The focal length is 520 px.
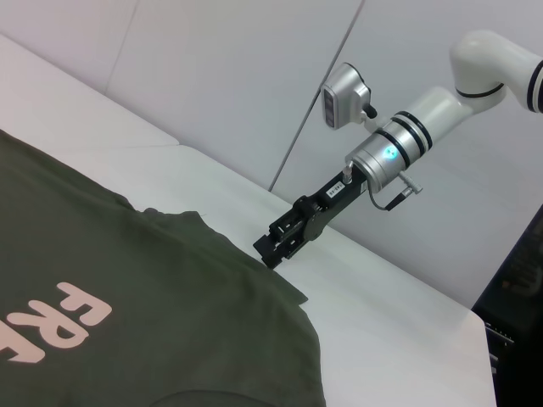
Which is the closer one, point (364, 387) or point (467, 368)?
point (364, 387)

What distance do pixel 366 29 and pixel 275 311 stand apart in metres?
0.52

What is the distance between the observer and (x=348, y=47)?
835 millimetres

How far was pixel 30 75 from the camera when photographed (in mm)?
891

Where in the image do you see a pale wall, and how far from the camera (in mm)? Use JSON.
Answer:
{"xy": [211, 76], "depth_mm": 921}

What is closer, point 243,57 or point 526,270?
point 243,57

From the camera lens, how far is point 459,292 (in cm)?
84.2

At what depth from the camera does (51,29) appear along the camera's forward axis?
1.01 metres

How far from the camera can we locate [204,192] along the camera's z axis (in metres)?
0.75

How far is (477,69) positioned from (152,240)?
1.265 feet

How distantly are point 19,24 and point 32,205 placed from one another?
71.1 centimetres

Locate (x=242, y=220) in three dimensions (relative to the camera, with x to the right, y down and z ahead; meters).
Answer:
(-0.033, 0.019, 0.713)

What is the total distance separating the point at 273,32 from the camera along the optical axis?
872 millimetres

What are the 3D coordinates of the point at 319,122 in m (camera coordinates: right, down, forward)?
(0.090, -0.143, 0.871)

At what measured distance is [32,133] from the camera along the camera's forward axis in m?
0.66

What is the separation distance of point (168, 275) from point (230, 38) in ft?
1.80

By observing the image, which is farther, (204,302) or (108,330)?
(204,302)

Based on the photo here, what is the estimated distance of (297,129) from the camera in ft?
2.90
